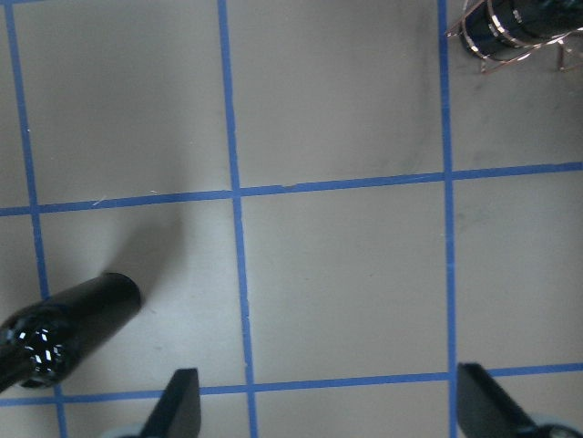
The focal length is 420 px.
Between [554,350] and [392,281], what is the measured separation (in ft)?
0.697

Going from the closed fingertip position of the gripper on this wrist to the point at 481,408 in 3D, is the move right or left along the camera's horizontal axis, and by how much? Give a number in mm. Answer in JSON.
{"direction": "right", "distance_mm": 45}

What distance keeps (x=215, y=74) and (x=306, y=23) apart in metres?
0.116

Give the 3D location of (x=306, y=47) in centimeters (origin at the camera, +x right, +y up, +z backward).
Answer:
(1.1, 18.7, -46.9)

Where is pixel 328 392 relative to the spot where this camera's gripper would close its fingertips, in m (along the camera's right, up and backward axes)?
(0.027, -0.154, -0.352)

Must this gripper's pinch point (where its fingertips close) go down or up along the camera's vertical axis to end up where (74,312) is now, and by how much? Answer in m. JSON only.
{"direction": "down", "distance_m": 0.026}

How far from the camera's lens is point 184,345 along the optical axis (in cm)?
50.9

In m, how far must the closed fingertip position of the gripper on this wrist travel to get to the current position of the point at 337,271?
0.337

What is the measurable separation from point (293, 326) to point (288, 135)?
8.84 inches

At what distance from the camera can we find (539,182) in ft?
1.570

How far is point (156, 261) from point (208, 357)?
0.132 meters

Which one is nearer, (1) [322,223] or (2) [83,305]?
(2) [83,305]

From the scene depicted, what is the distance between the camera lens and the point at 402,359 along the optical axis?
0.505m

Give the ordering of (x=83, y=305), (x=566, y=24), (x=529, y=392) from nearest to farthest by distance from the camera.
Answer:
(x=566, y=24), (x=83, y=305), (x=529, y=392)

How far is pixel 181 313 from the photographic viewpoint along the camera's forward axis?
50.5cm

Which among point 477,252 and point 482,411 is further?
point 477,252

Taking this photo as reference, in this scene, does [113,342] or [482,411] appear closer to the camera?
[482,411]

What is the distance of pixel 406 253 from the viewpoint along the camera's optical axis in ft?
1.610

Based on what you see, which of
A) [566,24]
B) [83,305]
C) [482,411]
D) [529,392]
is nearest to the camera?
[482,411]

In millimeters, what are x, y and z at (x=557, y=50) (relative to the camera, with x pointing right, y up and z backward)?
(288, 183, -462)

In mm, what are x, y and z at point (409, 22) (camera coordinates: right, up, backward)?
(124, 213, -463)

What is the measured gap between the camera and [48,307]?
367mm

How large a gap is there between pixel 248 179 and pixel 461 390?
0.376m

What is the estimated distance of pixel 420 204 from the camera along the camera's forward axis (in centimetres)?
48.4

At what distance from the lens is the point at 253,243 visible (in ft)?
1.619

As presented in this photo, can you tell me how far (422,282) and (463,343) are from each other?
90 mm

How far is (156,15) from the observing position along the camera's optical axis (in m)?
0.469
